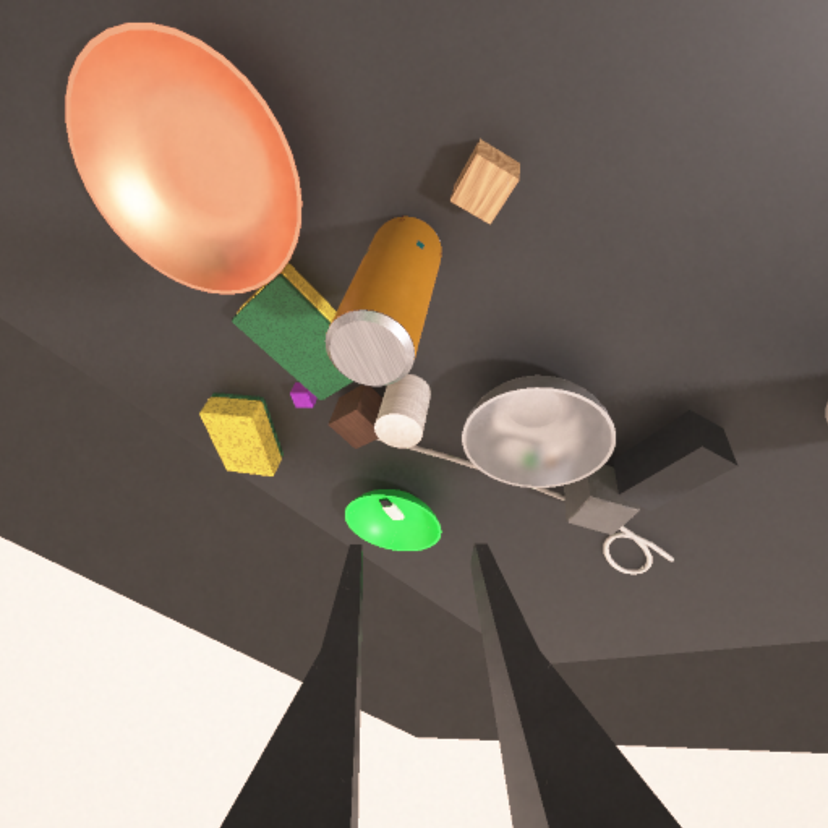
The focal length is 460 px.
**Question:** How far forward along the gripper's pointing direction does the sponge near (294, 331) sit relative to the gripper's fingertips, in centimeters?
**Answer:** 29.3 cm.

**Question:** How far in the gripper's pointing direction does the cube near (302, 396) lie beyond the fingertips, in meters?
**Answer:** 0.312 m more.

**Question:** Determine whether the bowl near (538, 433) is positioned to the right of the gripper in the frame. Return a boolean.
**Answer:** True

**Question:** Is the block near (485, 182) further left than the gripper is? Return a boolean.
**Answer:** False

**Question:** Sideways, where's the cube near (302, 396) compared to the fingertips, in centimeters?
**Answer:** Best guess: 8.4 cm to the left.

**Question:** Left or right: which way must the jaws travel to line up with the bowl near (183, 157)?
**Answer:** Confirmed: left.

